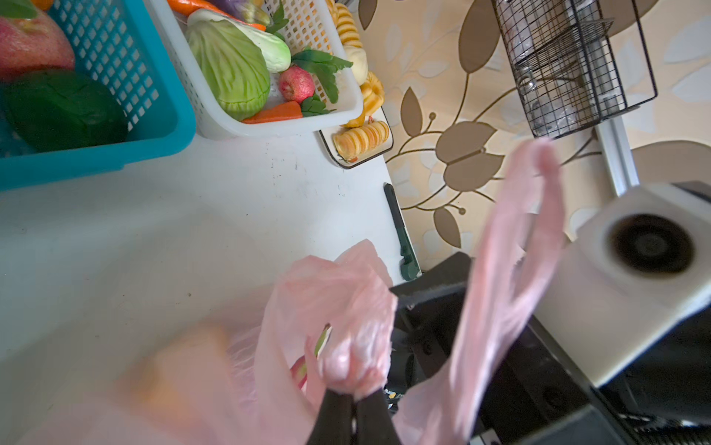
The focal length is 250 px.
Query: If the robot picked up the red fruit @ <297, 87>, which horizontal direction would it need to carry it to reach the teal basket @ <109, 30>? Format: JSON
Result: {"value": "left"}
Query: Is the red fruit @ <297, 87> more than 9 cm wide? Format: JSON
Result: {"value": false}
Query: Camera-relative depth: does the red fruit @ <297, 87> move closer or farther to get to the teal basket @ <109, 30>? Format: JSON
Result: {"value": "closer"}
